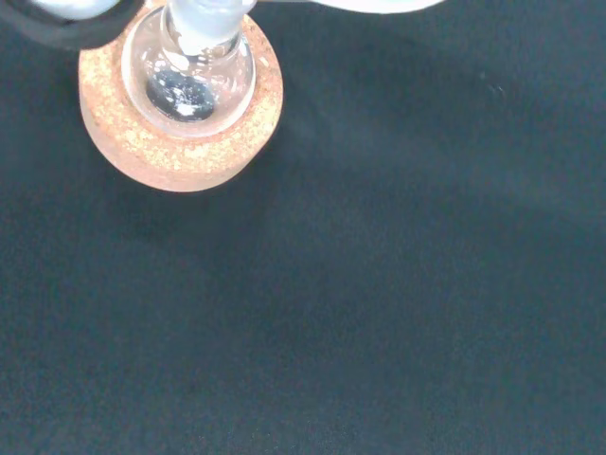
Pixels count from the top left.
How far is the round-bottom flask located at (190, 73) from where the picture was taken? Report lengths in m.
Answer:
0.210 meters
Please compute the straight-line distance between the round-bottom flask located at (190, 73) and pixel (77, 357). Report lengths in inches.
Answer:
4.5 inches
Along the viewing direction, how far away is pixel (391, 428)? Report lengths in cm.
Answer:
26.2 centimeters
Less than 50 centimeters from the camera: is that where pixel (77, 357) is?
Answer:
yes
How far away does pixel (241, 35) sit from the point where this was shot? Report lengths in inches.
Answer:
8.3 inches
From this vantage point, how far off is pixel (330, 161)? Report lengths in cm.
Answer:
27.4 centimeters
